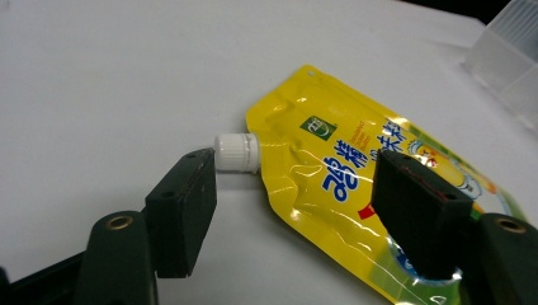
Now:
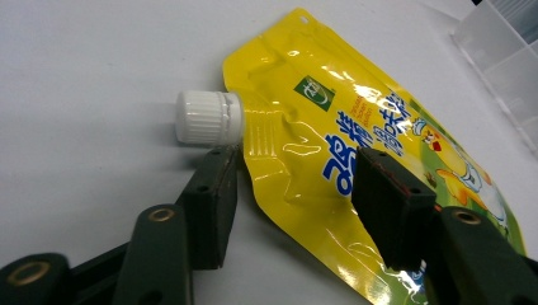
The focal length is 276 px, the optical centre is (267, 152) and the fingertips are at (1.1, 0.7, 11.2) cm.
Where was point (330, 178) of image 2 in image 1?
[328, 189]
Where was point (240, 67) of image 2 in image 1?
[259, 115]
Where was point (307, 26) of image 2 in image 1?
[313, 77]
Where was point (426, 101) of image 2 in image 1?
[431, 125]
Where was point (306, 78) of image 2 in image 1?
[311, 117]
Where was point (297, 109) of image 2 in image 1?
[301, 141]
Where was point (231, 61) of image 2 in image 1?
[252, 111]
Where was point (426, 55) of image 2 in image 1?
[434, 85]
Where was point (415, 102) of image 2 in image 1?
[415, 127]
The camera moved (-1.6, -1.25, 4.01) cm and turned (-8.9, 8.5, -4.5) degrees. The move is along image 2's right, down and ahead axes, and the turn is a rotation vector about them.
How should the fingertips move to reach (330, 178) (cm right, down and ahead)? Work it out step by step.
Same point in image 1: (328, 189)
Lens distortion: small
With the camera's turn undone = (328, 189) rotated by (8.9, -8.5, 4.5) degrees = (284, 148)
Parallax in x = 284 - 330 = -46 px
Pixels from centre = 284 - 267 = 17 px
Depth = (focal length * move right - pixels from centre * move ahead) / parallax = (276 * (-1.6) - 17 * 4.01) / (-46) = (-441.6 - 68.17) / (-46) = -509.77 / (-46) = 11.1 cm
Right of the camera = (x - centre x) * depth / focal length = (330 - 267) * 11.1 / 276 = 2.5 cm
Down from the camera = (y - centre y) * depth / focal length = (178 - 152) * 11.1 / 276 = 1.0 cm
Offset = (right, down, depth) - fingertips = (2.5, 1.0, 11.1) - (1.1, 0.7, 11.2) = (1.4, 0.3, -0.1) cm
Between the fingers? yes
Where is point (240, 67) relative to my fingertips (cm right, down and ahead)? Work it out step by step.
Same point in image 1: (259, 115)
Lens distortion: small
With the camera's turn undone = (259, 115) rotated by (8.9, -8.5, 4.5) degrees = (221, 67)
Parallax in x = 221 - 240 = -19 px
Pixels from centre = 221 - 267 = -46 px
Depth = (focal length * move right - pixels from centre * move ahead) / parallax = (276 * (-1.6) - (-46) * 4.01) / (-19) = (-441.6 - (-184.46)) / (-19) = -257.14 / (-19) = 13.5 cm
Right of the camera = (x - centre x) * depth / focal length = (240 - 267) * 13.5 / 276 = -1.3 cm
Down from the camera = (y - centre y) * depth / focal length = (67 - 152) * 13.5 / 276 = -4.2 cm
Offset = (right, down, depth) - fingertips = (-1.3, -4.2, 13.5) - (1.1, 0.7, 11.2) = (-2.4, -4.9, 2.3) cm
Between the fingers? no
